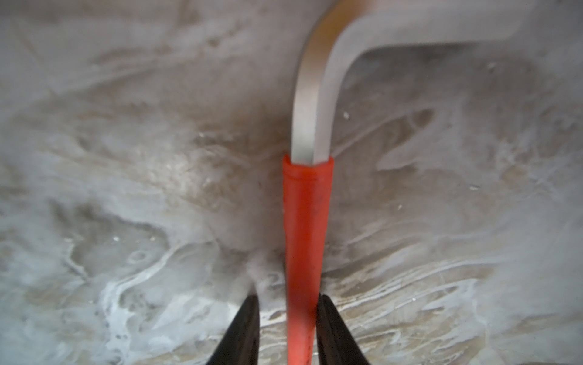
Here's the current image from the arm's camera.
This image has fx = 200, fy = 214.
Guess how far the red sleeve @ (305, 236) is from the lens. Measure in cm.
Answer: The distance between the lens and the red sleeve @ (305, 236) is 6.6 centimetres.
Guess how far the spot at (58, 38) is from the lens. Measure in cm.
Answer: The distance between the lens and the spot at (58, 38) is 4.4 centimetres.
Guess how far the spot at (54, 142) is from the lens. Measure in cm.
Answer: The distance between the lens and the spot at (54, 142) is 5.4 centimetres.
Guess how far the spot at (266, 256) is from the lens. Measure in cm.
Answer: The distance between the lens and the spot at (266, 256) is 8.1 centimetres.
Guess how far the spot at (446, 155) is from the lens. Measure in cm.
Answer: The distance between the lens and the spot at (446, 155) is 6.7 centimetres.
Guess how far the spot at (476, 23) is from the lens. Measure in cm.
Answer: The distance between the lens and the spot at (476, 23) is 5.0 centimetres.
